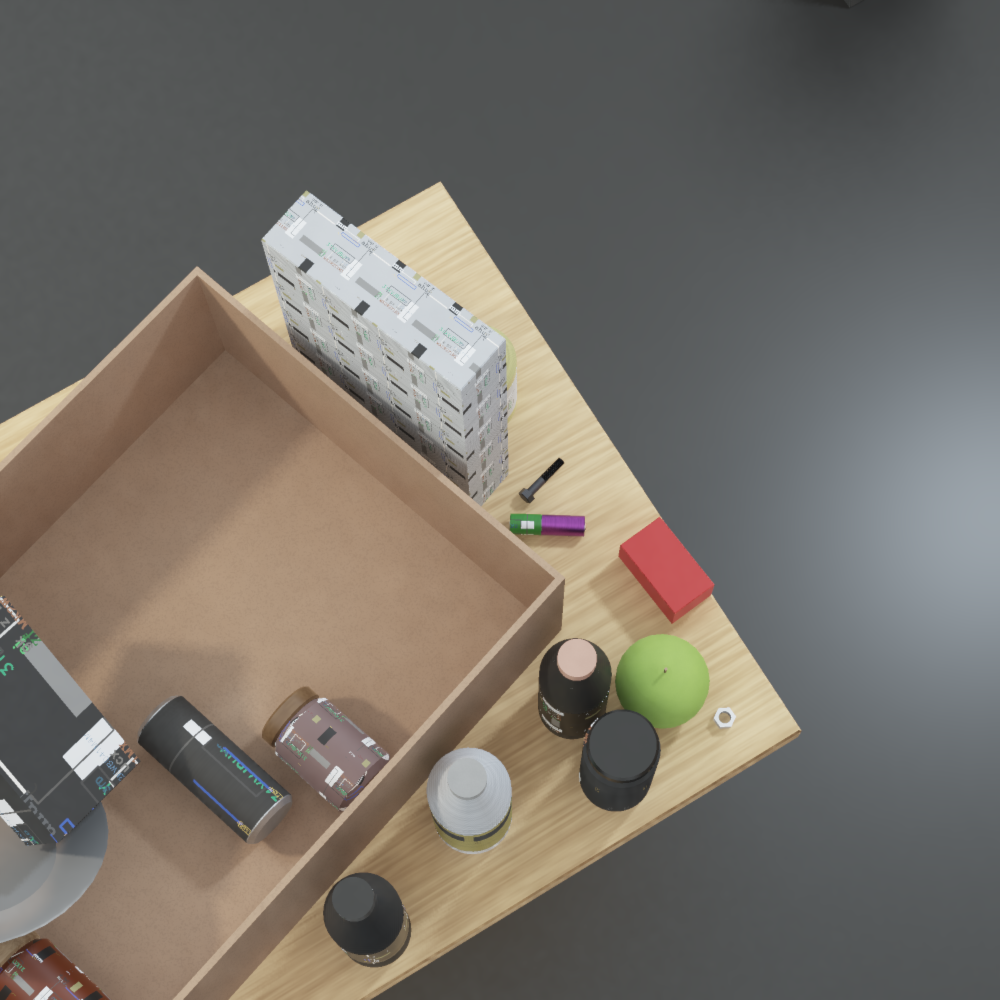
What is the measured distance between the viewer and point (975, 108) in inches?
109.72

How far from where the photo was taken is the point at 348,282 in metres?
1.53

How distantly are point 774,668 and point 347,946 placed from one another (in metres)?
1.10

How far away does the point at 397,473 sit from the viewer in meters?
1.74

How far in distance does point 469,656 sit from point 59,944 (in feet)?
1.36

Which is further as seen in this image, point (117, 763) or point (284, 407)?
point (284, 407)

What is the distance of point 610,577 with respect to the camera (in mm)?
1795

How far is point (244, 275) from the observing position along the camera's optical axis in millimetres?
2726

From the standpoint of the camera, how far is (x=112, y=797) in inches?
68.49

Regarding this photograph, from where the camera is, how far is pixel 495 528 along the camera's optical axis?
1.63 meters

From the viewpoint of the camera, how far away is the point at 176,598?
179.1 cm

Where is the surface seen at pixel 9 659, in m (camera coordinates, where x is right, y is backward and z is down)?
(-0.382, -1.615, 0.124)

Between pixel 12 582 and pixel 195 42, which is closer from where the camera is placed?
pixel 12 582

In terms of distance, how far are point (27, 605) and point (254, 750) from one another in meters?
0.24

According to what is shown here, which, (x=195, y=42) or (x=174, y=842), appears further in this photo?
(x=195, y=42)

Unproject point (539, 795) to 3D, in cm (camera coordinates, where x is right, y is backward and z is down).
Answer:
(3.3, -173.9, 24.8)

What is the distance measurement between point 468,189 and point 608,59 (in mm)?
270
